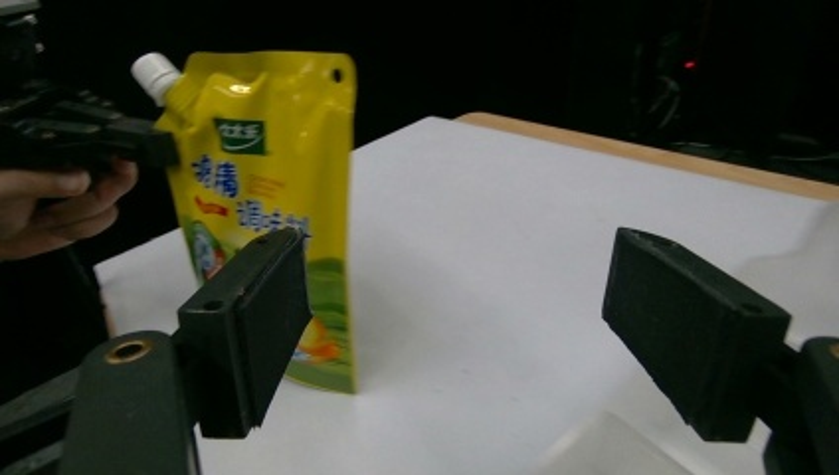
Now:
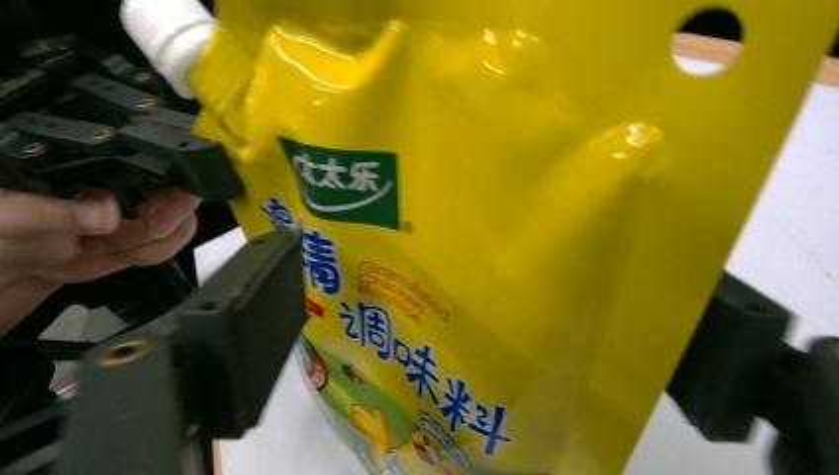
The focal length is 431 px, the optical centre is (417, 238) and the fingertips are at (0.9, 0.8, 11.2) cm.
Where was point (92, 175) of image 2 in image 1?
[78, 156]
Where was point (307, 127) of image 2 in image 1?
[228, 110]
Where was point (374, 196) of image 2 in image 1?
[255, 140]
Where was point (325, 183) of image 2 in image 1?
[234, 135]
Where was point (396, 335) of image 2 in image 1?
[264, 212]
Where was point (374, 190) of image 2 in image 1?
[255, 138]
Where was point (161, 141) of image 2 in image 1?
[134, 130]
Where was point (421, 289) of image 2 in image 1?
[275, 180]
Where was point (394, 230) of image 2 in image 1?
[263, 156]
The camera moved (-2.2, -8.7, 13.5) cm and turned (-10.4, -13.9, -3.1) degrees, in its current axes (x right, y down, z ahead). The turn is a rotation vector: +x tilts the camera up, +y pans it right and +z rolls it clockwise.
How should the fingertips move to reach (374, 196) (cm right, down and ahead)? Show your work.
In image 1: (255, 140)
Lens distortion: small
Corrected for the turn = (255, 140) rotated by (10.4, 13.9, 3.1) degrees = (368, 55)
Parallax in y = 55 − 196 = -141 px
Pixels from centre = 55 − 238 = -183 px
Depth = (focal length × move down − pixels from centre × move ahead) ÷ parallax = (431 × (-8.7) − (-183) × 13.5) ÷ (-141) = (-3749.7 − (-2470.5)) ÷ (-141) = -1279.2 ÷ (-141) = 9.1 cm
Right of the camera = (x − centre x) × depth ÷ focal length = (374 − 417) × 9.1 ÷ 431 = -0.9 cm
Down from the camera = (y − centre y) × depth ÷ focal length = (196 − 238) × 9.1 ÷ 431 = -0.9 cm
Offset = (right, down, depth) − fingertips = (-0.9, -0.9, 9.1) − (0.9, 0.8, 11.2) = (-1.8, -1.7, -2.1) cm
Is that point where the fingertips would close? no
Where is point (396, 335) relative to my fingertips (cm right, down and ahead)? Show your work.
In image 1: (264, 212)
Lens distortion: small
Corrected for the turn = (264, 212) rotated by (10.4, 13.9, 3.1) degrees = (376, 130)
Parallax in y = 130 − 335 = -205 px
Pixels from centre = 130 − 238 = -108 px
Depth = (focal length × move down − pixels from centre × move ahead) ÷ parallax = (431 × (-8.7) − (-108) × 13.5) ÷ (-205) = (-3749.7 − (-1458)) ÷ (-205) = -2291.7 ÷ (-205) = 11.2 cm
Right of the camera = (x − centre x) × depth ÷ focal length = (396 − 417) × 11.2 ÷ 431 = -0.5 cm
Down from the camera = (y − centre y) × depth ÷ focal length = (335 − 238) × 11.2 ÷ 431 = 2.5 cm
Offset = (right, down, depth) − fingertips = (-0.5, 2.5, 11.2) − (0.9, 0.8, 11.2) = (-1.4, 1.7, 0.0) cm
Is that point where the fingertips would close? maybe
